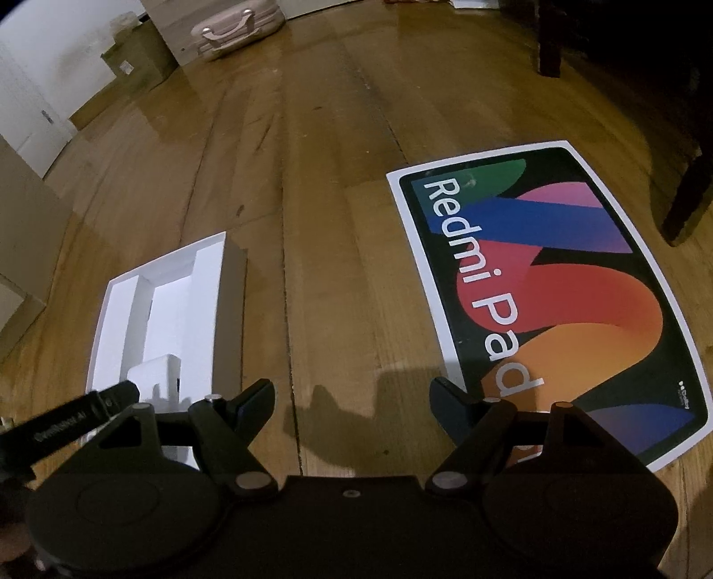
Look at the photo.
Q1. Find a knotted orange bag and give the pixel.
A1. No knotted orange bag visible

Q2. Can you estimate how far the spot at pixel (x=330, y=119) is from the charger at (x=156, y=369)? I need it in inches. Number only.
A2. 13.9

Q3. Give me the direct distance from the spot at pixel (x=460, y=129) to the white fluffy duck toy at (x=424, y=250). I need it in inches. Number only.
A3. Not in the image

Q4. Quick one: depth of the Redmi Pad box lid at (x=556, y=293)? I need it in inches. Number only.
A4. 6.6

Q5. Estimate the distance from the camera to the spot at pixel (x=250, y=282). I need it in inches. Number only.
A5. 11.2

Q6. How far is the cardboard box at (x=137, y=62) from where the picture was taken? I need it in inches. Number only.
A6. 29.3

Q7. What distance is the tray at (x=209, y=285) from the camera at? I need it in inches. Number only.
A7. 9.7

